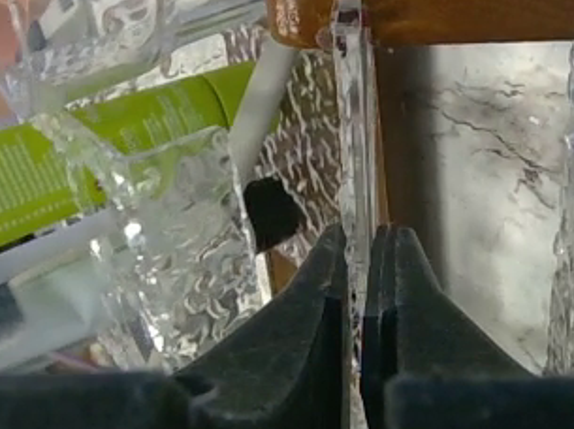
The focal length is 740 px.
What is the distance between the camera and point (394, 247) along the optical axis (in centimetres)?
12.5

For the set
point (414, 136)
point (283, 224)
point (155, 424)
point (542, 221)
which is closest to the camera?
point (155, 424)

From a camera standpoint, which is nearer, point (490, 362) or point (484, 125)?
point (490, 362)

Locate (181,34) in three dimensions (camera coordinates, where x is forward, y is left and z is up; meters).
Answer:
(0.206, 0.029, 0.049)

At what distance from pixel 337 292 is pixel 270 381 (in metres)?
0.031

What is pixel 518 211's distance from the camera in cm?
22.4

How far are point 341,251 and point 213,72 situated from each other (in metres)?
0.156

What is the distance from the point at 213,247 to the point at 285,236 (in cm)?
9.0

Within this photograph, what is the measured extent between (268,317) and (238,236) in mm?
112

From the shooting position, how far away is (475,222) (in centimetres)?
24.4

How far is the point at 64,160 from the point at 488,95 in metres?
0.128

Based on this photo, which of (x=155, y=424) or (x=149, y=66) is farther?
(x=149, y=66)

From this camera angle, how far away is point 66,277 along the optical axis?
0.252m

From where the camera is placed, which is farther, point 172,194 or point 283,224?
point 283,224

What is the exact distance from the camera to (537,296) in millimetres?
231

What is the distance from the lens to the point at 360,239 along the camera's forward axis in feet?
0.416

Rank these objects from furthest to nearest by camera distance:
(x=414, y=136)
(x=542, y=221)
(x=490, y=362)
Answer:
1. (x=414, y=136)
2. (x=542, y=221)
3. (x=490, y=362)

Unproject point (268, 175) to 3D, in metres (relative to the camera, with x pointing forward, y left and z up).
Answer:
(0.301, 0.007, 0.016)

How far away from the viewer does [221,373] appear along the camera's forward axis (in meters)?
0.080

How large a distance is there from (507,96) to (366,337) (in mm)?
140

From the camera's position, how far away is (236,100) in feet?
0.843

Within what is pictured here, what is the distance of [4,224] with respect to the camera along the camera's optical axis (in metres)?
0.231

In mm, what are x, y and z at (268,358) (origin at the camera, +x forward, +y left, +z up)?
(84, 2, -16)
